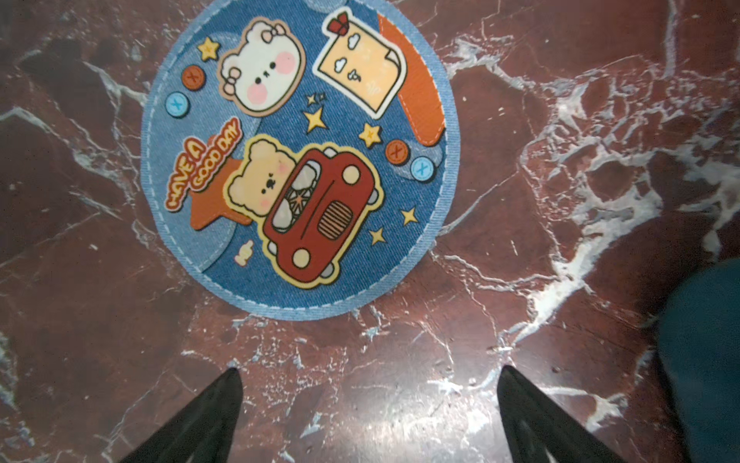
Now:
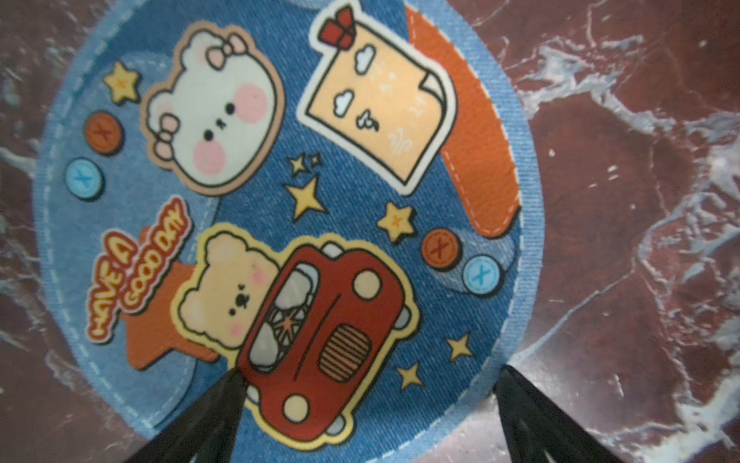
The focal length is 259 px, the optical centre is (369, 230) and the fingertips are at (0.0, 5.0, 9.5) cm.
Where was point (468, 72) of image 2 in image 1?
[413, 50]
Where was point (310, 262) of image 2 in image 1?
[315, 159]
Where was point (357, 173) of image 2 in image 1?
[347, 105]
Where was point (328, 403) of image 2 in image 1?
[323, 254]
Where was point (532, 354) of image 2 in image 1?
[456, 226]
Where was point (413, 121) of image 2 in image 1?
[381, 76]
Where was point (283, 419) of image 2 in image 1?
[292, 266]
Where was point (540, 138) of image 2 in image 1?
[457, 90]
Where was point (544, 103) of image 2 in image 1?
[459, 70]
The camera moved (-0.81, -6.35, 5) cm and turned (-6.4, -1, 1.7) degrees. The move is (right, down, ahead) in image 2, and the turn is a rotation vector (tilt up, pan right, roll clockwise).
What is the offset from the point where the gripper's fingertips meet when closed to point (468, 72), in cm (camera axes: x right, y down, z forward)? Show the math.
Match in image 1: (413, 50)
Lens distortion: small, but non-square pixels can throw off triangulation
Depth: about 8.6 cm
Right of the camera: about 3.3 cm
Down from the camera: about -4.9 cm
From the fingertips = (right, down, depth) - fingertips = (3.3, -4.9, 8.6) - (0.0, 5.0, 9.5) = (3.3, -9.9, -0.9) cm
Between the fingers? no
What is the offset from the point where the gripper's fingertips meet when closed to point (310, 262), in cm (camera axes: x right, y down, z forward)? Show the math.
Match in image 1: (315, 159)
Lens distortion: small
Corrected for the turn = (315, 159) rotated by (6.4, 1, -1.7) degrees = (315, 129)
Disparity in y = 129 - 262 = -133 px
Pixels from centre = 129 - 230 = -101 px
Depth = (focal length * move down - pixels from centre * move ahead) / disparity = (259 * (-6.35) - (-101) * 5) / (-133) = (-1644.65 - (-505)) / (-133) = -1139.65 / (-133) = 8.6 cm
Right of the camera = (x - centre x) * depth / focal length = (310 - 369) * 8.6 / 259 = -2.0 cm
Down from the camera = (y - centre y) * depth / focal length = (262 - 230) * 8.6 / 259 = 1.1 cm
From the fingertips = (right, down, depth) - fingertips = (-2.0, 1.1, 8.6) - (0.0, 5.0, 9.5) = (-2.0, -3.9, -0.9) cm
Between the fingers? no
